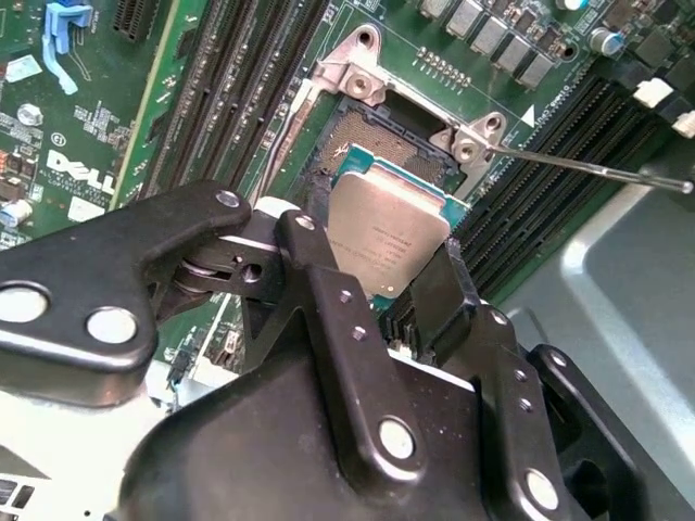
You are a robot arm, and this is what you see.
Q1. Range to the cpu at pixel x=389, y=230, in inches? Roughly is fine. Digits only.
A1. 6

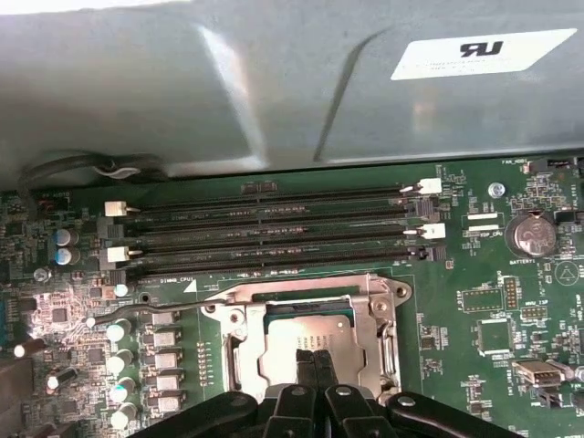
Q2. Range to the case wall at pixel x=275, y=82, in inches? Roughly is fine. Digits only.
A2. 3

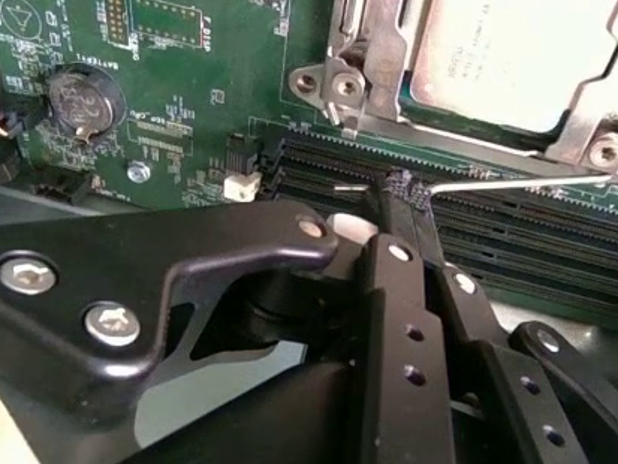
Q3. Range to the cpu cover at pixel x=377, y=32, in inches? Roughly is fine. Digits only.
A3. 6

